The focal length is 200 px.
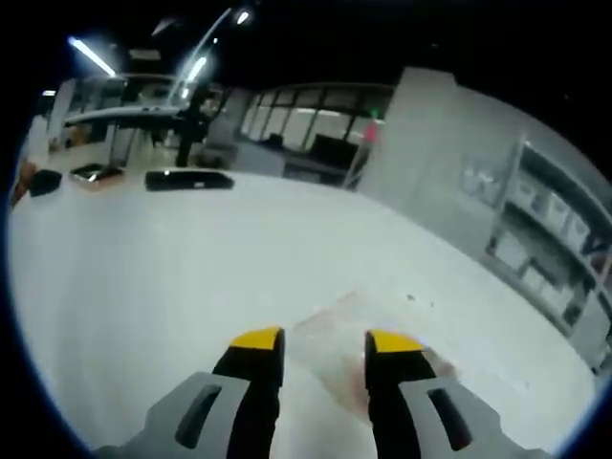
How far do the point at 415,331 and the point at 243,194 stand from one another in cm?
36.0

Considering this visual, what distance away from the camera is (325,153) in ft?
9.128

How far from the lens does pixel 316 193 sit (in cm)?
60.2

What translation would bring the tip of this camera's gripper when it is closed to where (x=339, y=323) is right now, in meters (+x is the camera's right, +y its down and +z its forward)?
(0.007, 0.019, 0.034)

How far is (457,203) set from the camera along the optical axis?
6.398 feet

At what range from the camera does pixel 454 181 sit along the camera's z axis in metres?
1.954

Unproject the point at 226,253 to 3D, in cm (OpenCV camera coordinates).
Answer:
(-9.4, 1.7, 19.0)

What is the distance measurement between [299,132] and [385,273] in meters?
4.023

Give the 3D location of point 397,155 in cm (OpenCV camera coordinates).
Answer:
(101.9, -105.8, 235.2)

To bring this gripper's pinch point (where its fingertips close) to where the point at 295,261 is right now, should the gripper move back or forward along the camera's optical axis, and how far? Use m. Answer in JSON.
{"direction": "forward", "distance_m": 0.100}

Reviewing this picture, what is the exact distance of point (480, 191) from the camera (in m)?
1.756

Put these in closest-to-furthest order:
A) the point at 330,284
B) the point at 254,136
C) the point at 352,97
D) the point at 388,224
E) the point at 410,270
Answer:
the point at 330,284 → the point at 410,270 → the point at 388,224 → the point at 352,97 → the point at 254,136

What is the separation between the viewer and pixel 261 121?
4.195 meters

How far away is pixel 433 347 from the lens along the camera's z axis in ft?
0.526

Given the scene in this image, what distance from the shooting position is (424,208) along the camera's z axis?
7.266 feet

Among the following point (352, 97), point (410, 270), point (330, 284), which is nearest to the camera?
point (330, 284)

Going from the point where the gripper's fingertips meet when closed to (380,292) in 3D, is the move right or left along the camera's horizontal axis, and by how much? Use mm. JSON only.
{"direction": "right", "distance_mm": 62}

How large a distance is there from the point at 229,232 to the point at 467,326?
0.344 metres

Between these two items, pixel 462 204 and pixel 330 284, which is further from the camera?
pixel 462 204

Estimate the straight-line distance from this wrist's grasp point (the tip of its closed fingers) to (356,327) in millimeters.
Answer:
47

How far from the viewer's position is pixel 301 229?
12.35 inches

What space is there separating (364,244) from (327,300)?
0.643 ft

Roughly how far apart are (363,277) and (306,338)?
132mm

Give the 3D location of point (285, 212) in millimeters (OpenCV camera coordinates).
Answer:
(-60, -43, 359)

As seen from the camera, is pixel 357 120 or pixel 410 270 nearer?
pixel 410 270

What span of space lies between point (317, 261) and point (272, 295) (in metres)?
0.092

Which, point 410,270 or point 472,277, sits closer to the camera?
point 410,270
